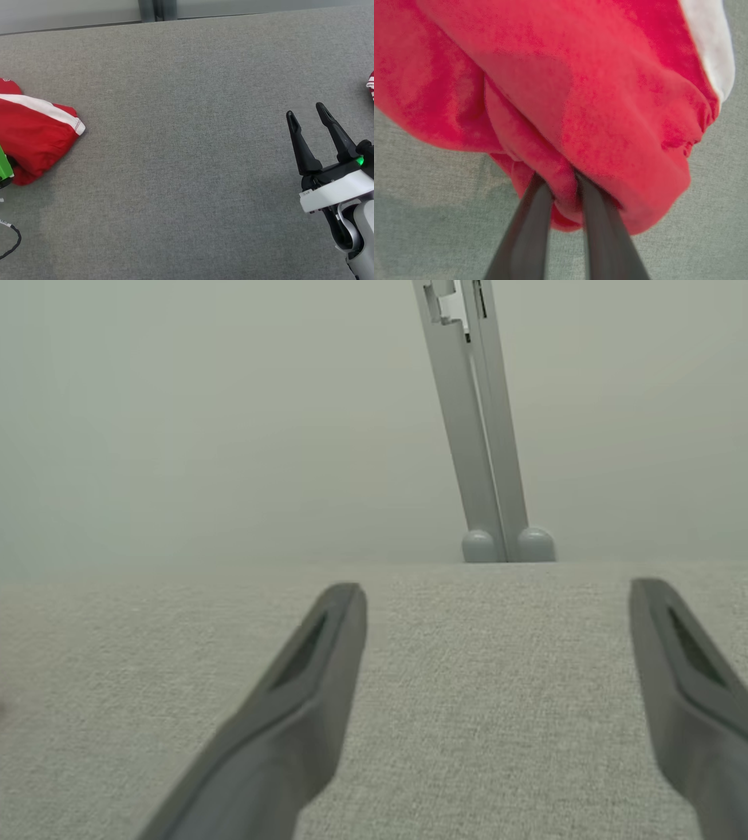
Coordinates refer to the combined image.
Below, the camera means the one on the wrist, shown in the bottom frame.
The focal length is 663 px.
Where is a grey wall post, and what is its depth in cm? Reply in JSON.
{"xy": [474, 405], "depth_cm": 68.4}
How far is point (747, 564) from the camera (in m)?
0.39
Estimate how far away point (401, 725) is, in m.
0.29
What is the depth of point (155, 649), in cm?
39.2
